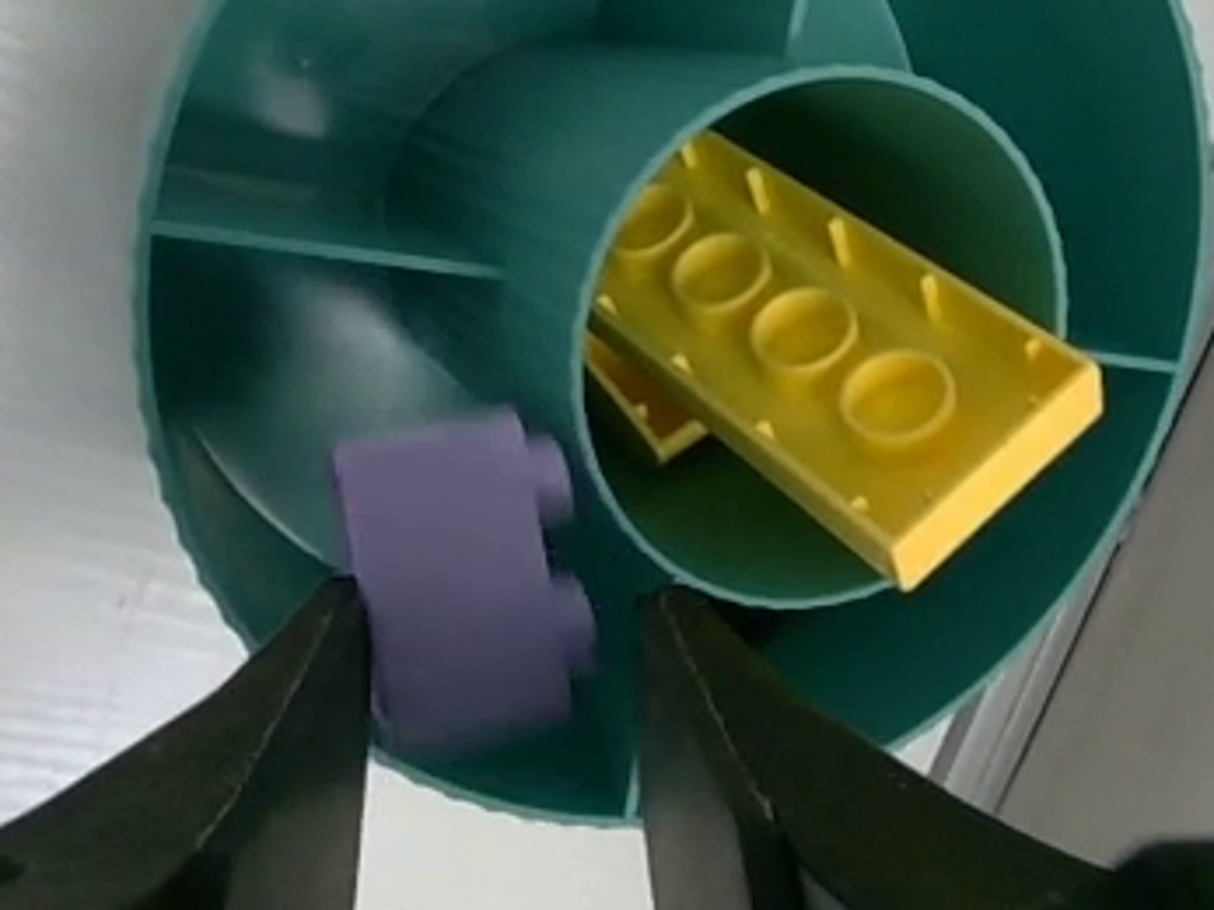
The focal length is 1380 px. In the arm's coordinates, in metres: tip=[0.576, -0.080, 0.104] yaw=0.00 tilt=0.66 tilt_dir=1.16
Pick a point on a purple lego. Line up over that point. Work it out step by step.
Purple lego: pixel (481, 631)
Spot straight below the gripper: (499, 602)
Gap right in the image ≈ -0.005 m
Gap up in the image ≈ 0.001 m
Image right, in the arm's axes = (cos(yaw), sin(yaw)) = (cos(0.00), sin(0.00)) = (1.000, 0.000)
Image up, in the arm's axes = (-sin(yaw), cos(yaw)) = (0.000, 1.000)
Move = gap right × image right + gap up × image up = -0.005 × (1.000, 0.000) + 0.001 × (0.000, 1.000) = (-0.005, 0.001) m
New position = tip + move = (0.576, -0.080) + (-0.005, 0.001) = (0.571, -0.079) m
Distance to move = √((-0.005)² + 0.001²) = 0.005 m
Lined up already (within 0.02 m)? 0.005 < 0.02, so yes
